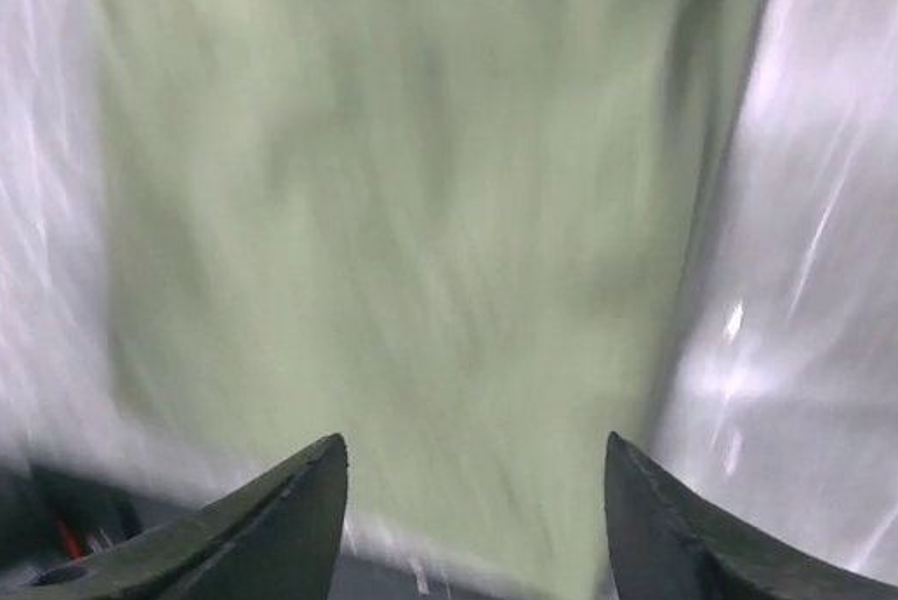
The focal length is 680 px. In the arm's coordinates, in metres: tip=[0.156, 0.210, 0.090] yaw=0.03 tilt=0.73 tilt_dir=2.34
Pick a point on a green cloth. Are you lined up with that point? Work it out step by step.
Green cloth: pixel (410, 181)
Going straight down, the gripper lands at: (614, 353)
Error right in the picture ~ -0.076 m
Error up in the picture ~ 0.048 m
Picture right, in the arm's axes = (cos(yaw), sin(yaw)) = (cos(0.03), sin(0.03)) = (1.000, 0.030)
Picture up, in the arm's axes = (-sin(yaw), cos(yaw)) = (-0.030, 1.000)
Move = error right * picture right + error up * picture up = -0.076 * (1.000, 0.030) + 0.048 * (-0.030, 1.000) = (-0.077, 0.046) m
Goal = tip + move = (0.156, 0.210) + (-0.077, 0.046) = (0.079, 0.256) m
Length of the move = sqrt((-0.077)**2 + 0.046**2) = 0.090 m
Lined up (within 0.02 m)? 0.090 >= 0.02, so no
